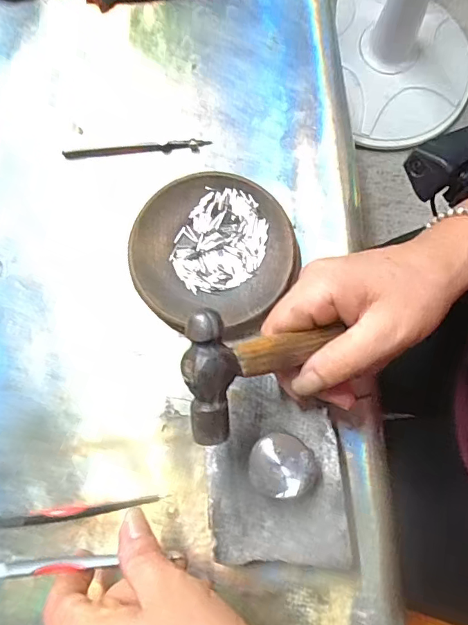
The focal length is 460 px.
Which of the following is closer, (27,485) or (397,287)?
(397,287)

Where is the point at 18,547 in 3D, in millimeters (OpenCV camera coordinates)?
(-137, 149, 304)

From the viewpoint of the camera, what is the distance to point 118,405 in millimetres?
319

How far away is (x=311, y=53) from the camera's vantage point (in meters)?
0.363

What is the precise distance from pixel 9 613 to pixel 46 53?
396 mm

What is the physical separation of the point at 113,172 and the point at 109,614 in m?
0.284

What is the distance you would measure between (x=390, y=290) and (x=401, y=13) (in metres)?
0.936

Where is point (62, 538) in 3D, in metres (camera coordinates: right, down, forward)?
(-0.109, 0.145, 0.305)

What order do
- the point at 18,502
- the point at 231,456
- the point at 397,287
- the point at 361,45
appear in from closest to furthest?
the point at 397,287 < the point at 231,456 < the point at 18,502 < the point at 361,45

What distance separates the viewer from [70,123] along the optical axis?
0.361 m

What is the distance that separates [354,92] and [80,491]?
0.863m

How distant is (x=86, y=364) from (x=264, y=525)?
158 mm

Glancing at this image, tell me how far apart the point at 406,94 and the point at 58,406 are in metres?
0.885

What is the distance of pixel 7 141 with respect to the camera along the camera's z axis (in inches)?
14.19

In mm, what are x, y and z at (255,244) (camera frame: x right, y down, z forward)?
(16, -49, 333)

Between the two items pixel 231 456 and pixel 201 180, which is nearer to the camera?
pixel 231 456

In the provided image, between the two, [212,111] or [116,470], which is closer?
[116,470]

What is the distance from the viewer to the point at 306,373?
0.244m

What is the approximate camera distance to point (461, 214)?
271 millimetres

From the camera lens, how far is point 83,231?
349 millimetres

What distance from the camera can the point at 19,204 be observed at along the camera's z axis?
35.1 centimetres

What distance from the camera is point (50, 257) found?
343 mm

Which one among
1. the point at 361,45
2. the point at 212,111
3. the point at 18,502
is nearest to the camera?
the point at 18,502
